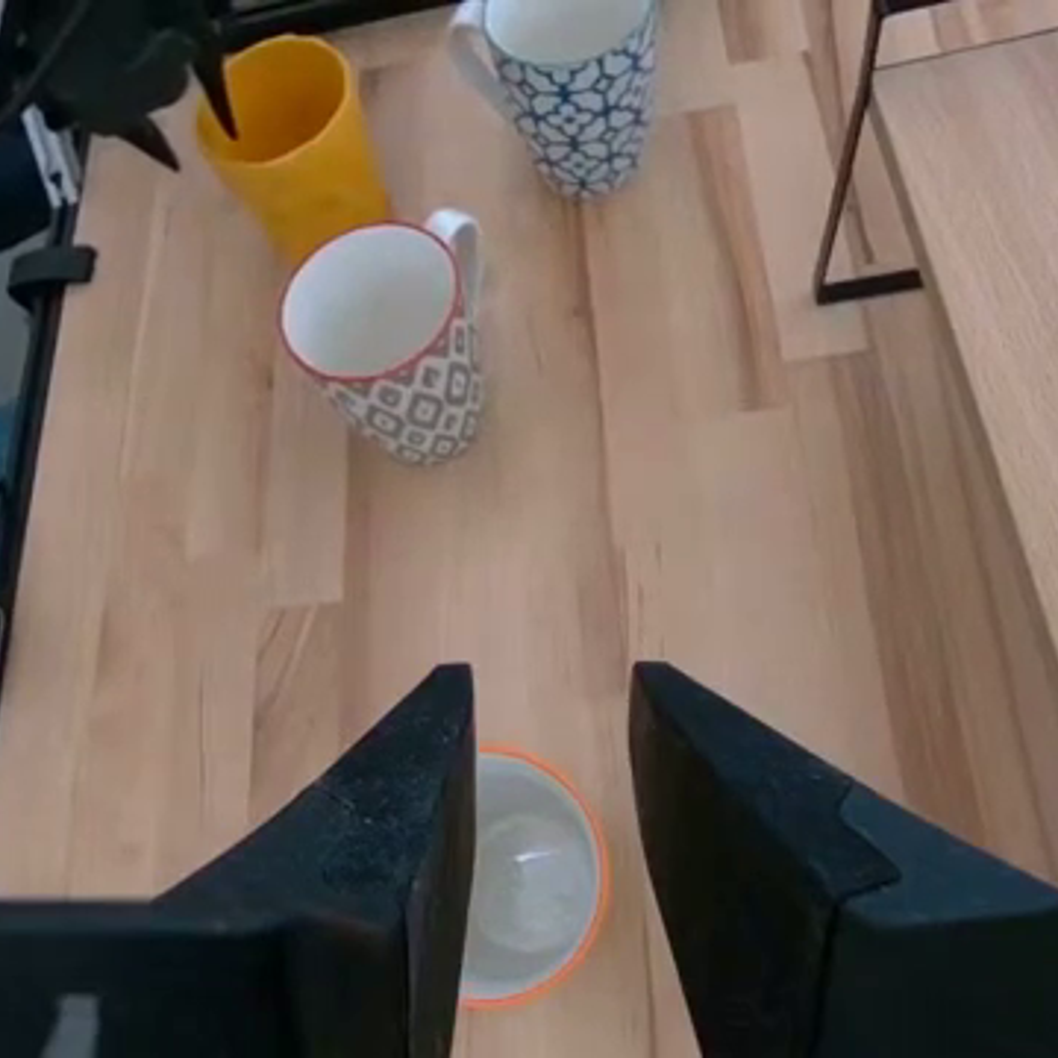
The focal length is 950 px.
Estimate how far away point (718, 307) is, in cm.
50.7
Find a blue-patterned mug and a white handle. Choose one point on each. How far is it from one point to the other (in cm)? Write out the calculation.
Blue-patterned mug: at (568, 83), depth ≈ 46.0 cm
White handle: at (474, 72), depth ≈ 50.2 cm
Difference across the image ≈ 5.2 cm
Depth difference = 50.2 − 46.0 = 4.2 cm
Total distance = √(difference across the image² + depth difference²) = √(5.2² + 4.2²) = 6.7 cm
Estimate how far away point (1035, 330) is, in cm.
30.8
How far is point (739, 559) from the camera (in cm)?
45.3
